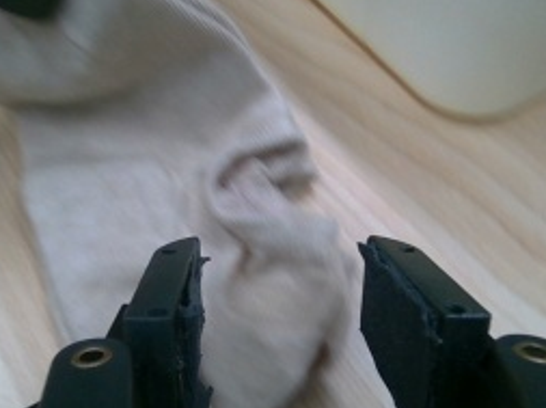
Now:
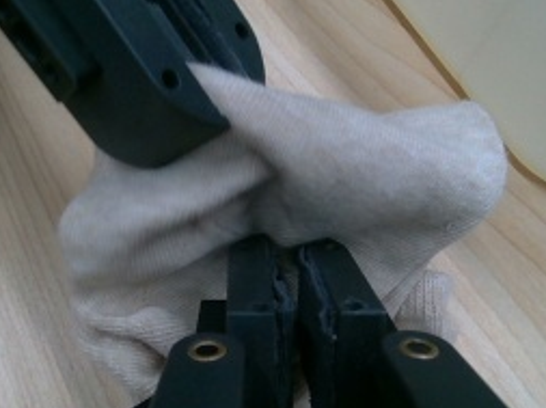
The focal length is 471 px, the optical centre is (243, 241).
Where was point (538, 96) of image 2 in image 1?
[420, 37]
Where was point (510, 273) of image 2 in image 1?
[421, 190]
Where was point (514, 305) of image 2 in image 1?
[427, 215]
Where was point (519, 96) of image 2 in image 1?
[407, 41]
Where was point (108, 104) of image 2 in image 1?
moved
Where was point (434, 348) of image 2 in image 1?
on the gripper
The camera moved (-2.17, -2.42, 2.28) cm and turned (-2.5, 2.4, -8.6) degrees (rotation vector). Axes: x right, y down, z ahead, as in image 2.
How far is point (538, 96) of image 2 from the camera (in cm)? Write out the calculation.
Match in image 1: (420, 37)
Lens distortion: small
With the camera's turn undone = (420, 37) rotated by (2.5, -2.4, 8.6) degrees = (431, 43)
Disparity in x = 431 - 538 = -107 px
Pixels from centre = 431 - 243 = 188 px
Depth = (focal length * move right - pixels from centre * move ahead) / disparity = (471 * (-2.17) - 188 * 2.28) / (-107) = (-1022.07 - 428.64) / (-107) = -1450.71 / (-107) = 13.6 cm
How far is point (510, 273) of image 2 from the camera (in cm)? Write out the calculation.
Match in image 1: (421, 190)
Lens distortion: small
With the camera's turn undone = (421, 190) rotated by (2.5, -2.4, 8.6) degrees = (407, 196)
Disparity in x = 407 - 510 = -103 px
Pixels from centre = 407 - 243 = 164 px
Depth = (focal length * move right - pixels from centre * move ahead) / disparity = (471 * (-2.17) - 164 * 2.28) / (-103) = (-1022.07 - 373.92) / (-103) = -1395.99 / (-103) = 13.6 cm
